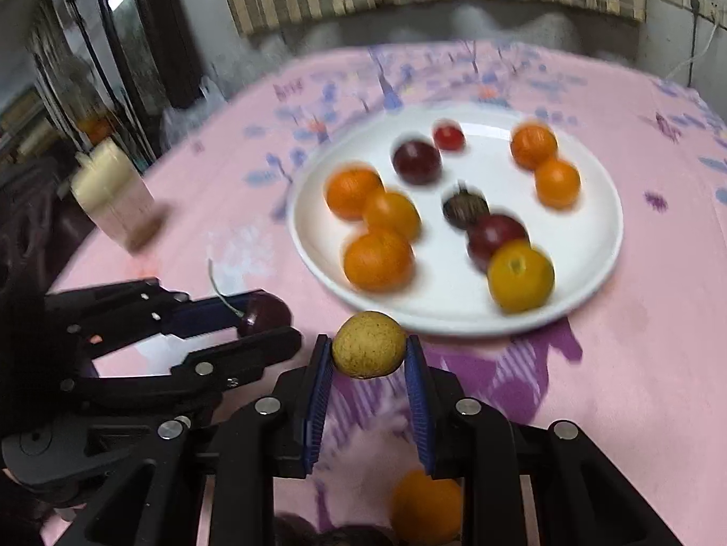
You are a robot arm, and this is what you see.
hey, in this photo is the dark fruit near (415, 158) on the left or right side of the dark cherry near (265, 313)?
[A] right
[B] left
A
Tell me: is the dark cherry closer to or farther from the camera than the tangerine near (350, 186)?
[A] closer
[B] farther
A
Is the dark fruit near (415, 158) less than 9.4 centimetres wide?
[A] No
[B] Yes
B
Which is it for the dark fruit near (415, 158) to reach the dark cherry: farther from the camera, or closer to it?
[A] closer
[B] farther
A
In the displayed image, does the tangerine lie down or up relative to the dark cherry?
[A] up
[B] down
A
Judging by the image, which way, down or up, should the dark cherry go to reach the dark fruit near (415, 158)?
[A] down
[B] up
B
